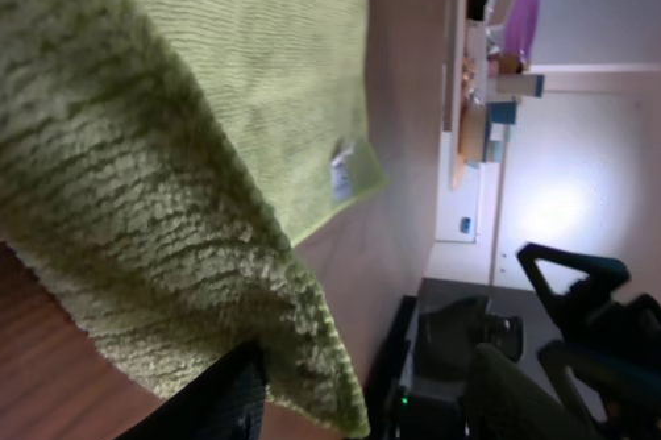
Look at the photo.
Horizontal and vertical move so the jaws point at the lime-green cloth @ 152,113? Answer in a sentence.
Aligning the claw with the lime-green cloth @ 152,113 in the tool frame takes 3.8 centimetres to the left and 5.4 centimetres up.
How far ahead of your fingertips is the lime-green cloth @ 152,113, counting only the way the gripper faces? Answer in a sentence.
In the pointing direction, the distance still to close between the jaws and the lime-green cloth @ 152,113 is 0.8 centimetres.
